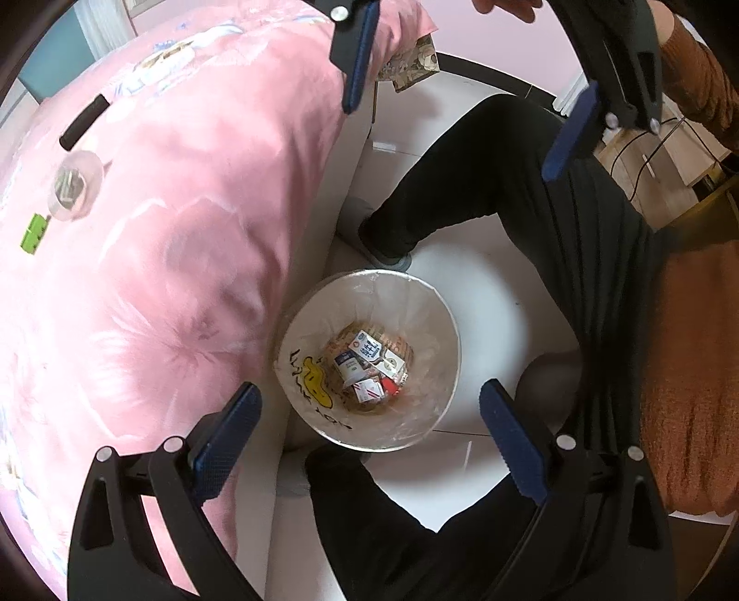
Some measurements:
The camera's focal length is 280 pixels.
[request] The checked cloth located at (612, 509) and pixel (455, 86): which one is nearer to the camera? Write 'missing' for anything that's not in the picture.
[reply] missing
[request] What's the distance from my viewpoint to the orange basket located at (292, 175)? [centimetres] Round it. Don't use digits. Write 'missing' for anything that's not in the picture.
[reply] missing
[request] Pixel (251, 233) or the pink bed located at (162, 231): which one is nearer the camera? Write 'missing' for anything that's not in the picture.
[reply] The pink bed located at (162, 231).
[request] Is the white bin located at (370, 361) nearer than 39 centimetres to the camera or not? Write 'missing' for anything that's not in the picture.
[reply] No.
